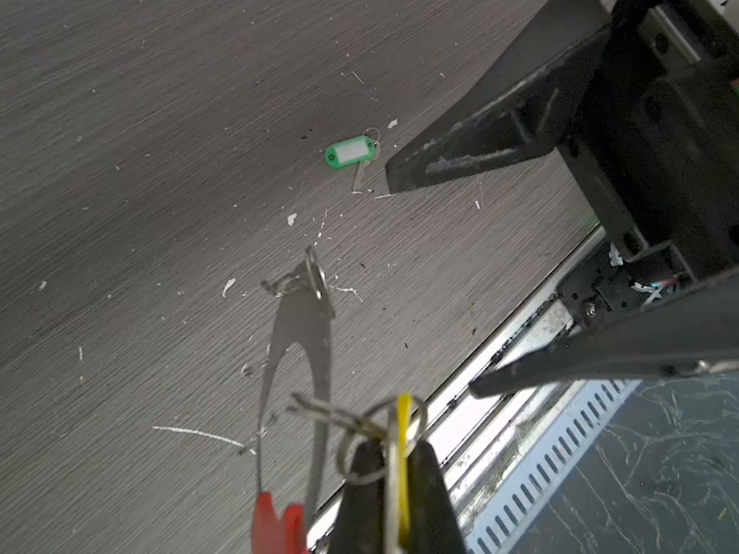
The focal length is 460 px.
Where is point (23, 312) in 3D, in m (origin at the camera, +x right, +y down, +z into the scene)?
(-0.258, 0.021, 0.366)

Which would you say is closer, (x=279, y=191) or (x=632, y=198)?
(x=632, y=198)

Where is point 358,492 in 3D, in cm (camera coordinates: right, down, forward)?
(-0.1, 3.2, 8.3)

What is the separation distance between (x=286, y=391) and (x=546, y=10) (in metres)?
0.337

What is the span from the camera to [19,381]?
0.361 metres

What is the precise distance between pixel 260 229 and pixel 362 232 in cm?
9.1

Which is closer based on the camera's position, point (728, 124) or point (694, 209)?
point (728, 124)

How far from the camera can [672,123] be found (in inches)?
4.72

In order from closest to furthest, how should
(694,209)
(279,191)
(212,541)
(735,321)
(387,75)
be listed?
(735,321), (694,209), (212,541), (279,191), (387,75)

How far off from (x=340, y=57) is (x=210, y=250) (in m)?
0.219

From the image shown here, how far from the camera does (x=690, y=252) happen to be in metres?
0.138

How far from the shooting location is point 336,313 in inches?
16.39

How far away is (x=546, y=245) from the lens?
1.539 ft

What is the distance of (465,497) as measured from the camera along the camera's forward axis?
1.365 feet

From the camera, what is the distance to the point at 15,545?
35.1cm

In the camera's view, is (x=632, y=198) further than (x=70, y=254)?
No

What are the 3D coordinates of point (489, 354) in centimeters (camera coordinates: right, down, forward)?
(11.3, 6.3, 44.1)

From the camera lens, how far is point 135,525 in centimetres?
36.7

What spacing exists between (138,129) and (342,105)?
0.183 meters

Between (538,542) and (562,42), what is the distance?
413mm

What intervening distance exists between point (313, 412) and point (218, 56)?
31.3 centimetres

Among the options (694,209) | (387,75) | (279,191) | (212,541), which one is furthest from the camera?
(387,75)

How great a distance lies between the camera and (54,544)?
356mm
